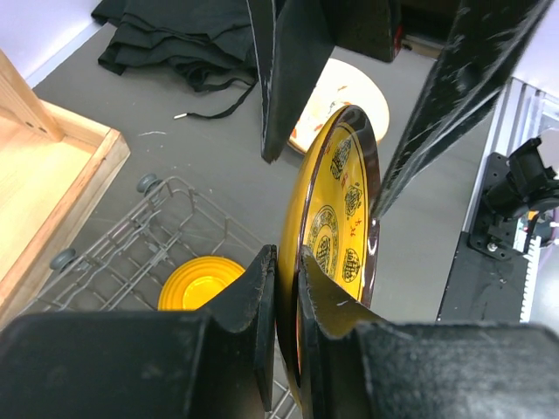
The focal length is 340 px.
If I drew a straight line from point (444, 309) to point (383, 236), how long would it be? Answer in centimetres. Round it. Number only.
13

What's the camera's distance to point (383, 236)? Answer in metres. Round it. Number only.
0.52

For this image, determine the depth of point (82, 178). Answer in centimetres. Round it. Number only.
43

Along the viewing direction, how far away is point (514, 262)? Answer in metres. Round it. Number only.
0.53

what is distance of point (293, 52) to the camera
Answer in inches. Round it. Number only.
6

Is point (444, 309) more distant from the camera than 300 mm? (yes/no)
yes

